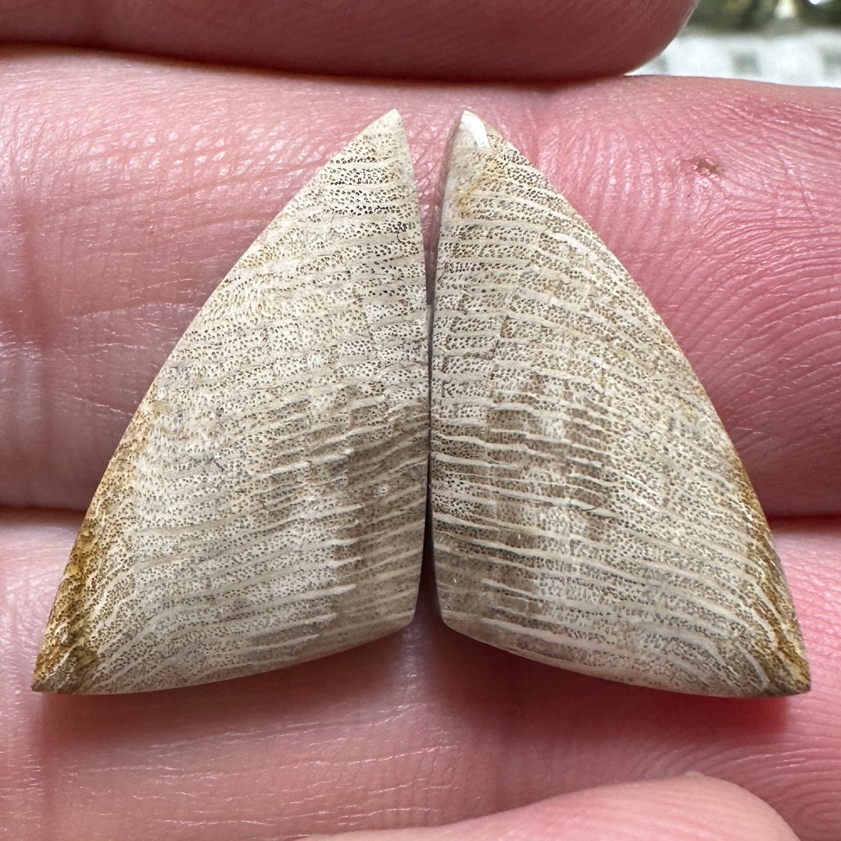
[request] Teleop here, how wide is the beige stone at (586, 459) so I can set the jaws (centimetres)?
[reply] 1.2 centimetres
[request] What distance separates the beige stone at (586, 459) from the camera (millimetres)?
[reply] 52 millimetres
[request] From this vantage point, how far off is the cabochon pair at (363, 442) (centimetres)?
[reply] 5.2 centimetres
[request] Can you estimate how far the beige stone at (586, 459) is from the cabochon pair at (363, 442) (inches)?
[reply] 0.4 inches
